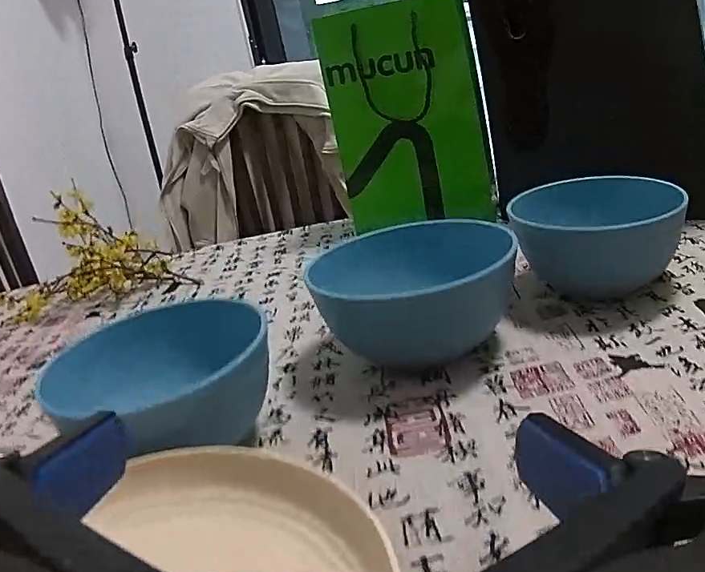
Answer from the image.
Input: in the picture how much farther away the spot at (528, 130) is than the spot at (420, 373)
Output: 22.5 cm
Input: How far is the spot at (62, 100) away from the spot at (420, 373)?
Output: 183.1 cm
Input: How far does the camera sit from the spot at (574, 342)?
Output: 40.6 cm
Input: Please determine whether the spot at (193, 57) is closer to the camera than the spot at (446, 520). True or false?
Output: false
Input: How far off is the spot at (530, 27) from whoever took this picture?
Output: 58.5 cm
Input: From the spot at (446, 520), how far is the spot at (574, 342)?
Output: 18.7 cm
